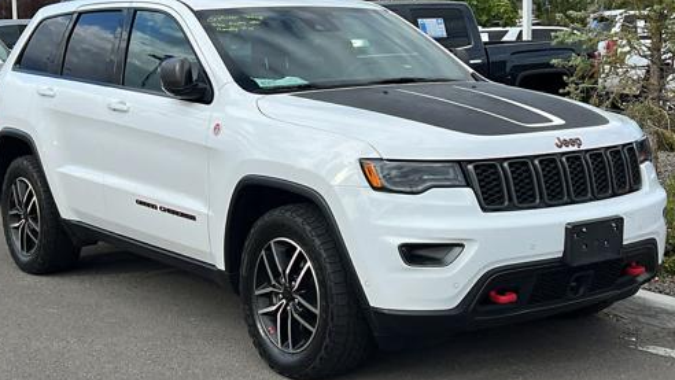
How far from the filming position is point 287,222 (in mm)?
4541

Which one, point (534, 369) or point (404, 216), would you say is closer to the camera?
point (404, 216)

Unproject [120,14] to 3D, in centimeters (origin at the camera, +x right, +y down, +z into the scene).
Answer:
(-131, -106, 605)

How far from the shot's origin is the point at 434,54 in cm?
600

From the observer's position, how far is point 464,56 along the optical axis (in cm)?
652

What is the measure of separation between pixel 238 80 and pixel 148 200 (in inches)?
35.3

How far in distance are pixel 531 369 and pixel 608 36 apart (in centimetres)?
361

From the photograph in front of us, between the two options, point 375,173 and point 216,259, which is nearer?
point 375,173

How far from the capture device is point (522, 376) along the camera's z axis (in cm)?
478

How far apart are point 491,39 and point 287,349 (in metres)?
19.5

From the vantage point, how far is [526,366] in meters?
4.91

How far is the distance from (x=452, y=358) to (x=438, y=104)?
1287 millimetres

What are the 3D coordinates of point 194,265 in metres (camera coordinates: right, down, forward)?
(-0.75, 0.40, 5.27)

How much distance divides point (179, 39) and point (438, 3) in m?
6.68

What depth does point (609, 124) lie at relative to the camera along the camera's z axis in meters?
4.78

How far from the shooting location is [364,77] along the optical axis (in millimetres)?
5345

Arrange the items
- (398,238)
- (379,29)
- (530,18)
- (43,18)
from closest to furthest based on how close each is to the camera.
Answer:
1. (398,238)
2. (379,29)
3. (43,18)
4. (530,18)

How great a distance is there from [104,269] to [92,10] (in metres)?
1.86

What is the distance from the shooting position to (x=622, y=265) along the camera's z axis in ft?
15.2

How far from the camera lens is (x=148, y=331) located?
5612mm

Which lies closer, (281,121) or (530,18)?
(281,121)

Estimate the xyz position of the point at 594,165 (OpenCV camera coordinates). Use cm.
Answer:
(117, -11, 455)

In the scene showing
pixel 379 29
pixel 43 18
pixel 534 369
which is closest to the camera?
pixel 534 369
